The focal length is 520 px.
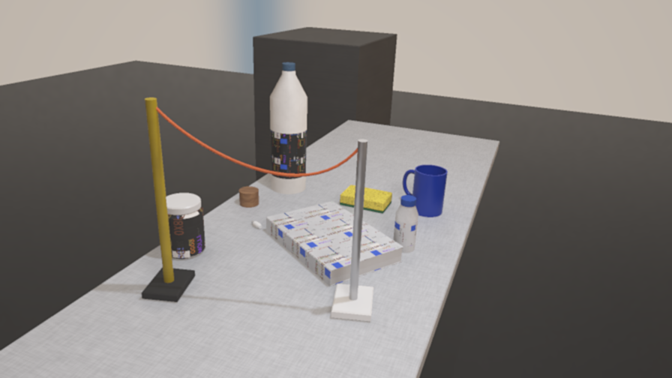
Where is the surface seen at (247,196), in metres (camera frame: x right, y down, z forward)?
(-0.202, 0.018, 1.182)

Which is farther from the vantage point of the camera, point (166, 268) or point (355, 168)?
point (355, 168)

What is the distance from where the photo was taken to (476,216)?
2708 millimetres

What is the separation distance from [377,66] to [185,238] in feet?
6.275

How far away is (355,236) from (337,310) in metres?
0.123

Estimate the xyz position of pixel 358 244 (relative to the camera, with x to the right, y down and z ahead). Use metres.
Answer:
(0.034, 0.086, 0.803)

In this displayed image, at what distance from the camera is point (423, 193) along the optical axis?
116.3 centimetres

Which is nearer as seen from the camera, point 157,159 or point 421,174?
point 157,159

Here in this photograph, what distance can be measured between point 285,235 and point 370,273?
0.187m

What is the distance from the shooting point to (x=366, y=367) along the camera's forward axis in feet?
2.366

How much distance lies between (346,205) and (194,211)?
15.47 inches

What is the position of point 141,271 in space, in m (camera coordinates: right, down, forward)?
(-0.349, 0.149, 0.925)

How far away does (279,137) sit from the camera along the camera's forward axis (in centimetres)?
122.2

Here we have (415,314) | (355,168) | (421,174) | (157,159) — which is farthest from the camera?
(355,168)

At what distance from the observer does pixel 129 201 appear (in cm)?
271.6

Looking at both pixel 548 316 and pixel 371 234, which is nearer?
pixel 371 234

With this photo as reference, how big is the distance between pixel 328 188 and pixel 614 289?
4.788 feet

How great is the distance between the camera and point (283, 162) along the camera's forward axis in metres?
1.242

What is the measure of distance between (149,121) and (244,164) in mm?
153

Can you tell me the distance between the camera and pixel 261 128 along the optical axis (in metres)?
2.683

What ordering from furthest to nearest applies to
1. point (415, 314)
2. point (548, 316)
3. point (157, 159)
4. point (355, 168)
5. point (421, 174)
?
1. point (548, 316)
2. point (355, 168)
3. point (421, 174)
4. point (415, 314)
5. point (157, 159)

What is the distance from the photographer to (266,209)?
1187mm

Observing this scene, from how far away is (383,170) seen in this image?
1.454 metres
